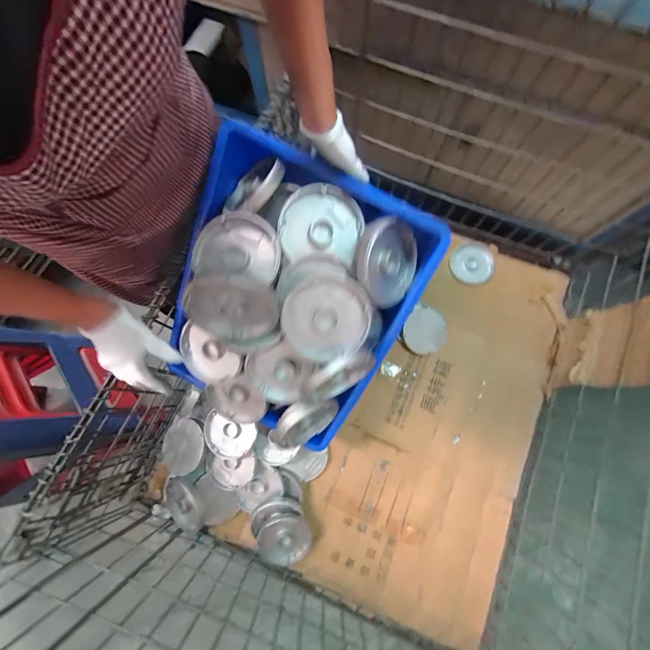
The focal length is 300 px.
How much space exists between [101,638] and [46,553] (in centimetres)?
20.8

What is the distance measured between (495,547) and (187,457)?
0.850 meters

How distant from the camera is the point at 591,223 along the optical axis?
81.1 cm

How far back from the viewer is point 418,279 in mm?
512

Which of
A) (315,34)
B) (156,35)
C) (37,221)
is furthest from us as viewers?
(37,221)

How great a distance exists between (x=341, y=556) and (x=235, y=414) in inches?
20.30

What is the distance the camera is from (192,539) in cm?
77.7

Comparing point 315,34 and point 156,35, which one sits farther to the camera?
point 315,34

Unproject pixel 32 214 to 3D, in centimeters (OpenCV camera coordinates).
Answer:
(-41.5, -15.7, 43.0)

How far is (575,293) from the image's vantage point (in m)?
0.975

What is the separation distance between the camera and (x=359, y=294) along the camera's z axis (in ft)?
1.563

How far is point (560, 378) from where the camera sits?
85.8 centimetres

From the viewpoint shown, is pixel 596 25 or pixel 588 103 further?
pixel 588 103

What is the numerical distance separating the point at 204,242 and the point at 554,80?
710 millimetres

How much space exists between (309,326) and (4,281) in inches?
14.32

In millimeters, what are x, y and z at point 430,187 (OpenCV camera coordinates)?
(327, -425, 939)

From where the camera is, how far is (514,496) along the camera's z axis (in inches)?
33.53

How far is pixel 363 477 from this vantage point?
2.860ft

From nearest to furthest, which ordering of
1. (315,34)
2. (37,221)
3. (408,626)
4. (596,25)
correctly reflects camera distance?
(315,34)
(37,221)
(596,25)
(408,626)

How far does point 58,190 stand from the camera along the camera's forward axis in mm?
225

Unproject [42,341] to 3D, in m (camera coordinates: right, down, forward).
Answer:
(-0.712, 0.041, 0.764)

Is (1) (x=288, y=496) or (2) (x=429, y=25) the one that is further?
(1) (x=288, y=496)

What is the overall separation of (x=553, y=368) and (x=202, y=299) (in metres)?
0.971
